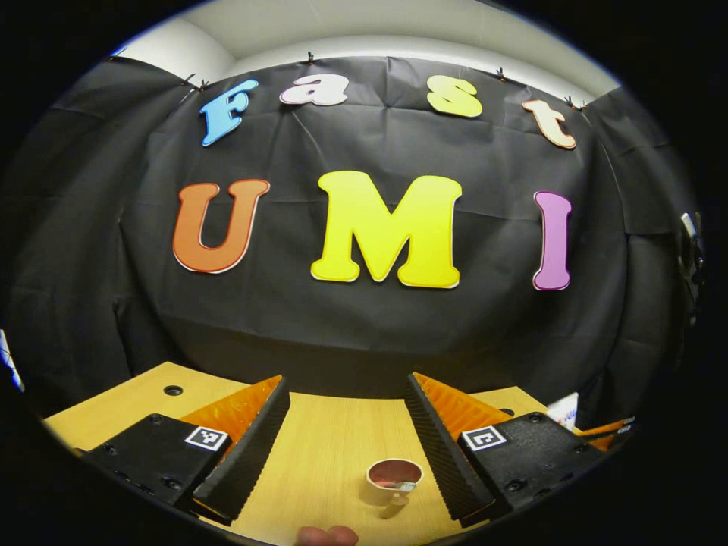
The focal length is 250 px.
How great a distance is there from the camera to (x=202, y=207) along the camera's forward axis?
1.792ft

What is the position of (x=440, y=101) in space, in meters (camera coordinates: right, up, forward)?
(0.244, 0.607, 0.552)

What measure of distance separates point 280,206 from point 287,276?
198 millimetres

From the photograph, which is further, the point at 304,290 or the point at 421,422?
the point at 304,290

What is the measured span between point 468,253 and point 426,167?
26.9cm

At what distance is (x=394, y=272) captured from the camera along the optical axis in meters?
0.56

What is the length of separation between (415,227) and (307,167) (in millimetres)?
325

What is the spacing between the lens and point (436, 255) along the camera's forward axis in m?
0.55

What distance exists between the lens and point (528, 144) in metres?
0.55

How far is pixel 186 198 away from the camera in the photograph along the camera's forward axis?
54.3 centimetres

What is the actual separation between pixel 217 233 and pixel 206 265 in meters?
0.10

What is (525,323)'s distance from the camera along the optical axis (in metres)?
0.55

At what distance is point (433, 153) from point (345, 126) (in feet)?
0.85

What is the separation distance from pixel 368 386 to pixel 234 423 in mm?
559

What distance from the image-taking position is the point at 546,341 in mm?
548

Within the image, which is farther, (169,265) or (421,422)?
(169,265)

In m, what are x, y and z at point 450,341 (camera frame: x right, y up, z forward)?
(0.215, -0.190, 0.550)

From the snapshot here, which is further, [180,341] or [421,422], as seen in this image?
[180,341]

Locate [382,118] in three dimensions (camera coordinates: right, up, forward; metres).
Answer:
(0.058, 0.503, 0.566)

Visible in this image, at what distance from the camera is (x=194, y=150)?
554mm

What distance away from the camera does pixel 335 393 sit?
22.46 inches
